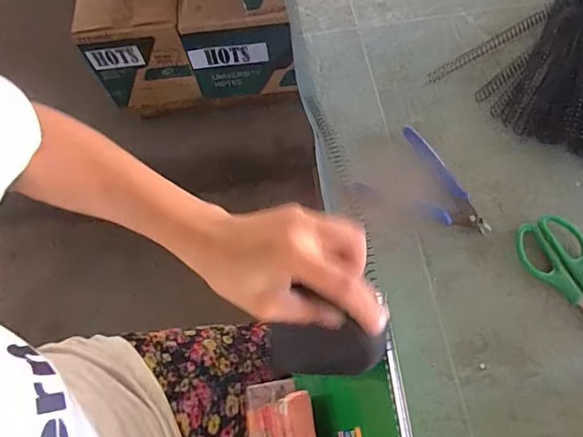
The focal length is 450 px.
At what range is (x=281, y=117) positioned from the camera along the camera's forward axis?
1552 millimetres

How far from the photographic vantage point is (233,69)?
1305mm

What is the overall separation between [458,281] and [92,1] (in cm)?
125.0

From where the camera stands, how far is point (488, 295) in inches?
14.74

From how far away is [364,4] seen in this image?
0.536 m

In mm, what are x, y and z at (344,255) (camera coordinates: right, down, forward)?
(33, 23, 280)

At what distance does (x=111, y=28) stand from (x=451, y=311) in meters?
1.177

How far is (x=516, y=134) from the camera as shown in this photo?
0.437 meters

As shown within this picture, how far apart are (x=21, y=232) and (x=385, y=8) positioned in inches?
19.51

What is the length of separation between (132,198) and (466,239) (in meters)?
0.279

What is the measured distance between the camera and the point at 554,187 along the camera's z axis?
0.412 meters

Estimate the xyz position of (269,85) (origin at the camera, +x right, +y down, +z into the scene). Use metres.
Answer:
(-0.063, -0.402, 1.352)

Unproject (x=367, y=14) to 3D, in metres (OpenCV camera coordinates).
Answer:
(0.091, -0.245, 0.529)

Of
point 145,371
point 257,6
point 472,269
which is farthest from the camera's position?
point 257,6

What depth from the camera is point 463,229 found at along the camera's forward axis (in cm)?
39.8

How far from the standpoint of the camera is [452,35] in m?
0.494

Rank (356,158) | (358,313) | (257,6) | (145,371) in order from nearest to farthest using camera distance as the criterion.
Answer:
1. (358,313)
2. (356,158)
3. (145,371)
4. (257,6)

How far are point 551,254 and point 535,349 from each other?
0.082m

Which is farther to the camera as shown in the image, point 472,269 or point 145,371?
point 145,371

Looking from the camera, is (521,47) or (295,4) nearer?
(521,47)

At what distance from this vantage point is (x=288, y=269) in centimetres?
28.0

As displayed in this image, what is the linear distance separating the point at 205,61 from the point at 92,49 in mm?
303

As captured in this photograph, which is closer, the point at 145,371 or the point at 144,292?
the point at 145,371
